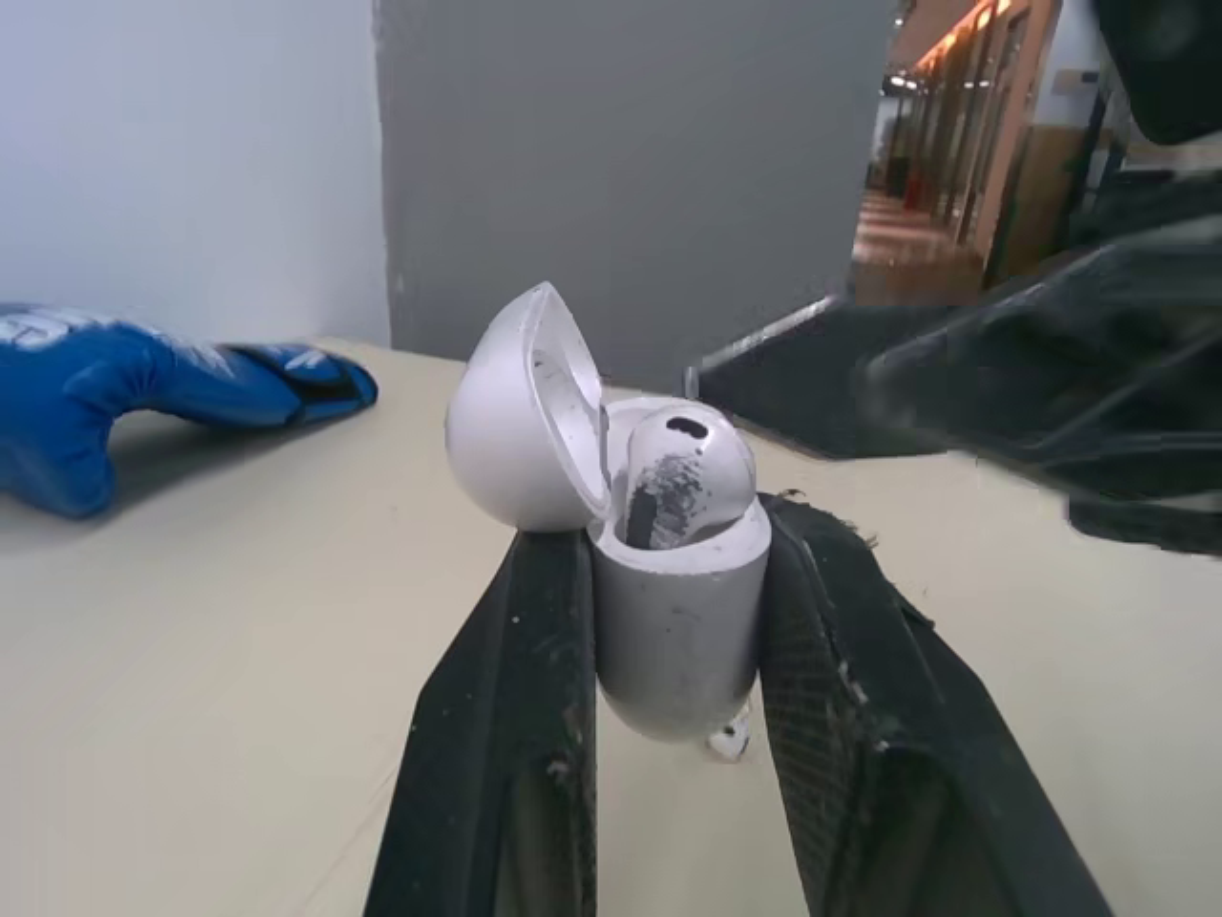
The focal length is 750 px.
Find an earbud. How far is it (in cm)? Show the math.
Pixel: (690, 459)
Endpoints: (627, 476), (755, 476)
Size in pixels = 755 - 627 = 128 px
True size ~ 1.5 cm
Depth = focal length * true size / size in pixels = 750 * 1.5 / 128 = 8.8 cm
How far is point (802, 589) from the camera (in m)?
0.07
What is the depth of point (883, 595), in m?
0.07
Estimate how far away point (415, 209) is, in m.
0.81
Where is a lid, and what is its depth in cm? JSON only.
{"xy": [524, 421], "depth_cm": 7.4}
